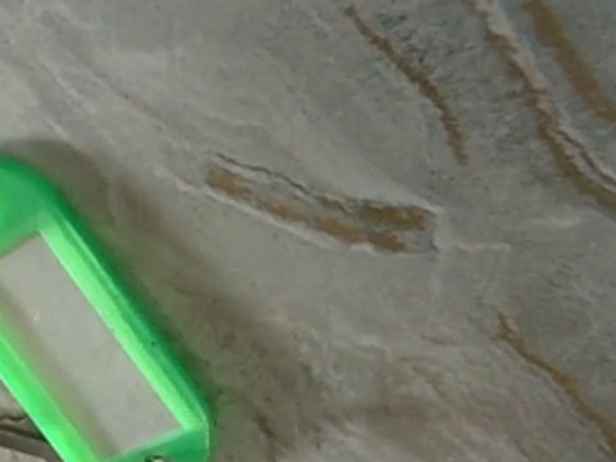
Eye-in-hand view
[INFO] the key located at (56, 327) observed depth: 10.2 cm
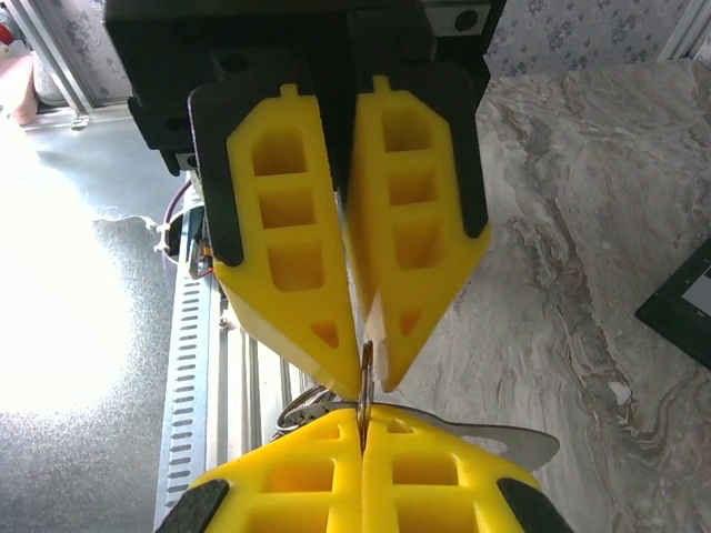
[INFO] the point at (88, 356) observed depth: 43.2 cm
